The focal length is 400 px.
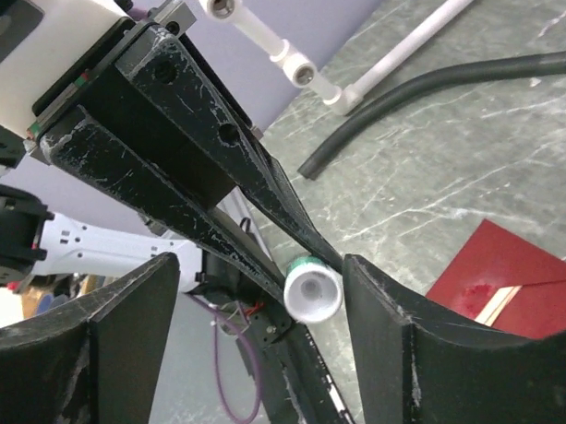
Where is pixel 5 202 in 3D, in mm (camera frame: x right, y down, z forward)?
(-293, -10, 414)

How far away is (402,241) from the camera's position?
535 mm

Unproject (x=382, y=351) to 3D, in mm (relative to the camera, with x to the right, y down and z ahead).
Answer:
(24, 33, 96)

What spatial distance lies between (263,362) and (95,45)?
555 millimetres

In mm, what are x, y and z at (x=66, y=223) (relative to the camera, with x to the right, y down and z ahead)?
(-250, 13, 457)

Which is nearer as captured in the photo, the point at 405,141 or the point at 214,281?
the point at 214,281

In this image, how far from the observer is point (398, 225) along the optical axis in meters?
0.55

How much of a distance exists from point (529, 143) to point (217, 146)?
45.0cm

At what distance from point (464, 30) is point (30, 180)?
2.416ft

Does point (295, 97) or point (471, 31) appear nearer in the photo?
point (471, 31)

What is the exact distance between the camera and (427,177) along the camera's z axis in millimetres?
542

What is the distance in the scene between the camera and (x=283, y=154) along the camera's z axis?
0.74 m

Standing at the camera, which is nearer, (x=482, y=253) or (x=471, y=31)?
(x=482, y=253)

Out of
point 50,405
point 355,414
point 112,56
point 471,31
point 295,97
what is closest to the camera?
point 50,405

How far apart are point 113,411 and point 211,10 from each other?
43.7 centimetres

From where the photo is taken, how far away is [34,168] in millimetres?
672

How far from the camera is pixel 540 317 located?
40.9 centimetres

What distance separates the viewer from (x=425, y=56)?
60.6 centimetres

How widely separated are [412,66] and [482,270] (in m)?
0.33

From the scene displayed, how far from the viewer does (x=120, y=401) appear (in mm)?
93

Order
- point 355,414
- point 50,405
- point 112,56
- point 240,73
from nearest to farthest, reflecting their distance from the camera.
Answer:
point 50,405
point 112,56
point 355,414
point 240,73

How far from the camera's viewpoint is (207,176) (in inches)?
6.63

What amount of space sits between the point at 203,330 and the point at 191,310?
5.7 cm
